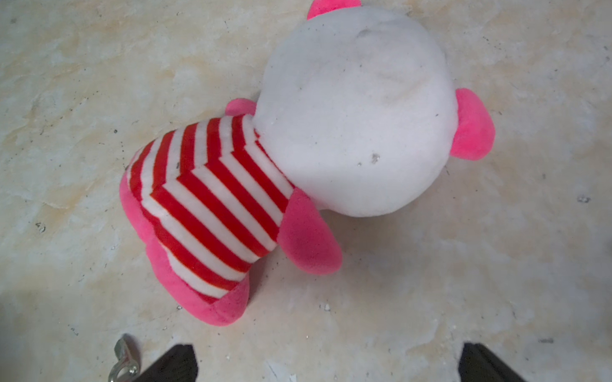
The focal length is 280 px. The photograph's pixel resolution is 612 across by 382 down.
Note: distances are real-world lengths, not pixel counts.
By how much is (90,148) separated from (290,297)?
204 millimetres

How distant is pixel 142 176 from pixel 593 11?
1.077 feet

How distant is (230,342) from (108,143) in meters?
0.182

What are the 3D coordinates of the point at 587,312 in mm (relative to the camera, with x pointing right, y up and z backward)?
(161, -65, -152)

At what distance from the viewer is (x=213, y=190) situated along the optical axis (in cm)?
13.2

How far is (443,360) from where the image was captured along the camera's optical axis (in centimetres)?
15.7

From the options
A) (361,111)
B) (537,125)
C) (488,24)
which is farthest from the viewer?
(488,24)

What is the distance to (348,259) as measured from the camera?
18.1cm

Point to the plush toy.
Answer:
(297, 150)

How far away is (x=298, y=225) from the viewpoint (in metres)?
0.145

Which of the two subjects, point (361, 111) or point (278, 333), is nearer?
point (361, 111)

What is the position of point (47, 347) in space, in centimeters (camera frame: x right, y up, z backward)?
(-17.7, -10.1, -19.9)

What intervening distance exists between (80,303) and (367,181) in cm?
21.7

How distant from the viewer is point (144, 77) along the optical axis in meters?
0.255

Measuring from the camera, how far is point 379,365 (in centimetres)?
16.1

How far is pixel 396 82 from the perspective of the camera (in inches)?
4.90

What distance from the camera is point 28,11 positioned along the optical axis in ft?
0.991

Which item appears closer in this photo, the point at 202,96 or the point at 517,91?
the point at 517,91
